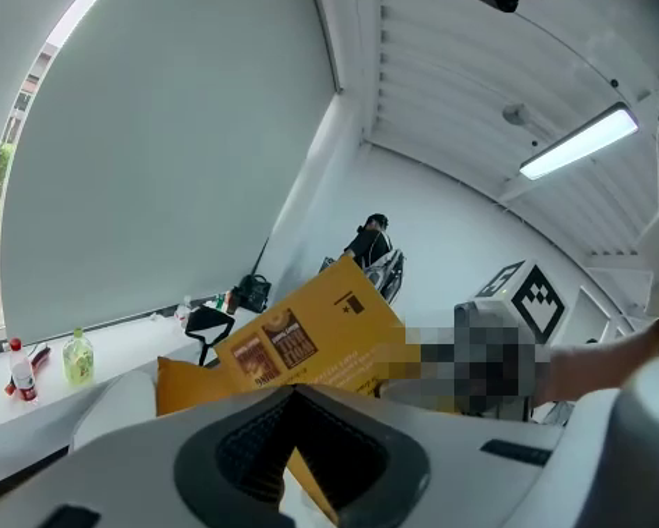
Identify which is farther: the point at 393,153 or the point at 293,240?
the point at 393,153

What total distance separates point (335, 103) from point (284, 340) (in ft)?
7.140

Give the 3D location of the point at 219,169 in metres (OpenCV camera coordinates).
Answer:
(-0.494, -0.457, 0.860)

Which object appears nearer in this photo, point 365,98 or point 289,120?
point 289,120

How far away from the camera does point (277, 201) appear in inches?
63.73

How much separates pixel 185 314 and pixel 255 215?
2.670ft

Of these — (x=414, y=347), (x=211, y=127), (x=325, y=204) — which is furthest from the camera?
(x=325, y=204)

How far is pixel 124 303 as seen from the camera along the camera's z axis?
57.9 cm

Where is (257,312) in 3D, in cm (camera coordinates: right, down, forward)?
(-58.4, 39.7, 160.8)

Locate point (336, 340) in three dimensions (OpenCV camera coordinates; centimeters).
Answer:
(0.8, 6.8, 18.1)

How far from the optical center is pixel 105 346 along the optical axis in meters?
0.491

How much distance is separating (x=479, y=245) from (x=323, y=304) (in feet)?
10.130

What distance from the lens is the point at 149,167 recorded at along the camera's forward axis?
52.1 centimetres

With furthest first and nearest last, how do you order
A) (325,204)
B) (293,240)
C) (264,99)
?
(325,204)
(293,240)
(264,99)

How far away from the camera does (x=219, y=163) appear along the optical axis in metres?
0.843

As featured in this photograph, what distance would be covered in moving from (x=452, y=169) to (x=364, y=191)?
1186 millimetres

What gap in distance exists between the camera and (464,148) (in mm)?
2156

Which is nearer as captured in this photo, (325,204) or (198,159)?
(198,159)

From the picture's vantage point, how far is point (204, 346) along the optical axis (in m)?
0.960

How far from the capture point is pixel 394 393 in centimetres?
15.3

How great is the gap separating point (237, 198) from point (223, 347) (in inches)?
43.62

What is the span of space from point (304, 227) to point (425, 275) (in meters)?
1.674

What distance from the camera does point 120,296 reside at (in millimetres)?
551
